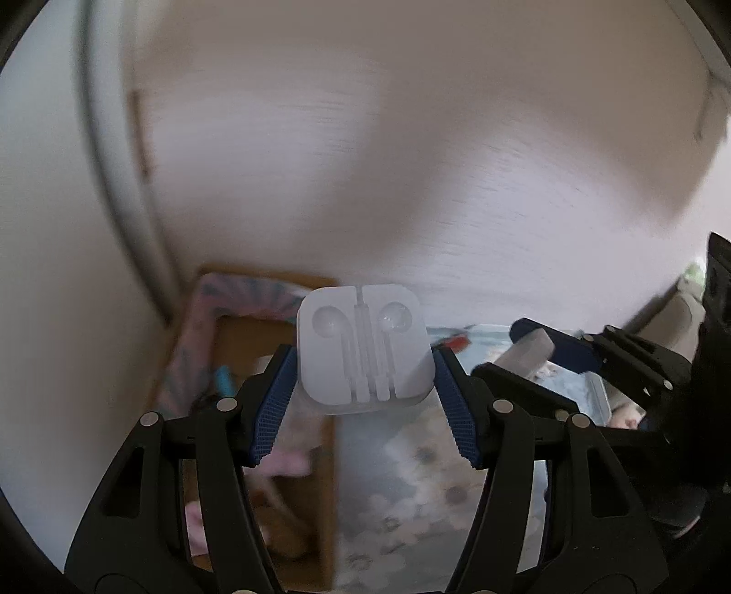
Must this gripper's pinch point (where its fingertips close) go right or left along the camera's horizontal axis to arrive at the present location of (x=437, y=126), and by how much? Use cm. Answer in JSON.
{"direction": "right", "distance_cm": 6.1}

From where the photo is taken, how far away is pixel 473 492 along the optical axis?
300 mm

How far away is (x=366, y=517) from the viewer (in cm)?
26.7

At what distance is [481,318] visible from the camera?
395 mm

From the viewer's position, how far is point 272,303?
355 mm

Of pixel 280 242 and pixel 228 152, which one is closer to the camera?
pixel 228 152

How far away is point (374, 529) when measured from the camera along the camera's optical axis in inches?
10.08

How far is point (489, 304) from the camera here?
37.0 cm

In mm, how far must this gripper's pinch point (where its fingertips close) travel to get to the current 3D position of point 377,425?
267

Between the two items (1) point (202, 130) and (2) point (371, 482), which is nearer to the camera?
(1) point (202, 130)

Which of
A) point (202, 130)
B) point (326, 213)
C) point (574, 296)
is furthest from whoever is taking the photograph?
point (574, 296)

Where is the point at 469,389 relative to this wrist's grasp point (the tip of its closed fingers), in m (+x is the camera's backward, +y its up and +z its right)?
(0.042, 0.003, 0.036)

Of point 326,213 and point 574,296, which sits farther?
point 574,296

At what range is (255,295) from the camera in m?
0.345

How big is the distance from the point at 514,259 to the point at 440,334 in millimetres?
169

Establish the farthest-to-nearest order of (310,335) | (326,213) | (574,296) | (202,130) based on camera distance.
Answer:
(574,296), (326,213), (202,130), (310,335)

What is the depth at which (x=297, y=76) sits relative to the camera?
0.538 ft

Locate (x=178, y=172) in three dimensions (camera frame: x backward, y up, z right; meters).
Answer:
(-0.221, 0.126, -0.188)

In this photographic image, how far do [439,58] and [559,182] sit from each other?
0.172m

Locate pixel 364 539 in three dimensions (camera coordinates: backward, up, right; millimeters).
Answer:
(-245, -290, 1)

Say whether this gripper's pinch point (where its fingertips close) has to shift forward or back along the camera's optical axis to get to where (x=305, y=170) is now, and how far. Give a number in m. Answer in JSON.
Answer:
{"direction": "forward", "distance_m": 0.102}

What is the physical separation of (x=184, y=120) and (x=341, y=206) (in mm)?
178

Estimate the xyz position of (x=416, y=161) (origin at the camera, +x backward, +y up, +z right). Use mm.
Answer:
(-223, 116, 45)

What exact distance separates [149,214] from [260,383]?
0.260 meters

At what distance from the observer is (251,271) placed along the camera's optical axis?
328 mm

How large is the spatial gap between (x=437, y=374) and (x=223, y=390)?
1.010 ft

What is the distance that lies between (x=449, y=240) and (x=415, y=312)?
190mm
